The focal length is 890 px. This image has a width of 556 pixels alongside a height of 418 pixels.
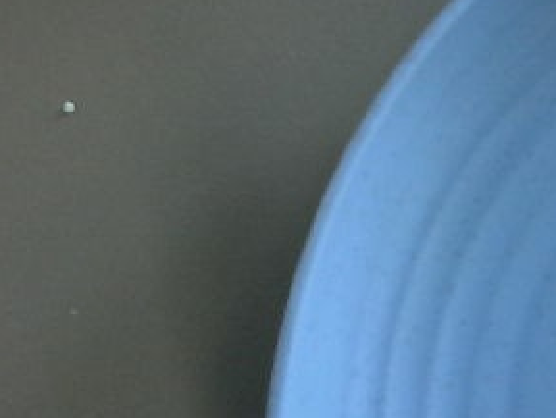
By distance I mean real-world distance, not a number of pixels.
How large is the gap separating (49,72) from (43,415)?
0.062m

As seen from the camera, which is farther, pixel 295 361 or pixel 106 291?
pixel 106 291

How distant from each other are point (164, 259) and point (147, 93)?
3.1cm

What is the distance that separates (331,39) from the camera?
17.1 cm

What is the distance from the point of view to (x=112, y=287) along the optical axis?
168 mm

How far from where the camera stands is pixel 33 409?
0.166 metres

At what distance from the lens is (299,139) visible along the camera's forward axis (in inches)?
6.70

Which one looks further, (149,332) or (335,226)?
(149,332)

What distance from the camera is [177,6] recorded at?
170 millimetres

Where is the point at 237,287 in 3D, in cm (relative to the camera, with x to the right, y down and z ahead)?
(-0.7, 1.5, 16.9)

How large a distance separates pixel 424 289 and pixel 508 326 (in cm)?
1.9

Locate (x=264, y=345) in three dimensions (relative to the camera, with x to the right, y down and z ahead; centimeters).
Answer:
(-0.2, 2.5, 16.9)

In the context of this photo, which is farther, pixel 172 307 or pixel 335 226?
pixel 172 307

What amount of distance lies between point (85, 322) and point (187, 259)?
21mm

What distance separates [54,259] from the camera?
0.548 feet

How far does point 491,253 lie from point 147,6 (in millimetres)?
80

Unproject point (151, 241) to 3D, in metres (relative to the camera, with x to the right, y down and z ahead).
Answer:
(-0.023, 0.006, 0.168)

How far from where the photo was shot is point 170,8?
17.0cm

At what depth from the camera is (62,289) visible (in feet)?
0.548

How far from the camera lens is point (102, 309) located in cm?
16.7

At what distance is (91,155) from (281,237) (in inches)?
1.52
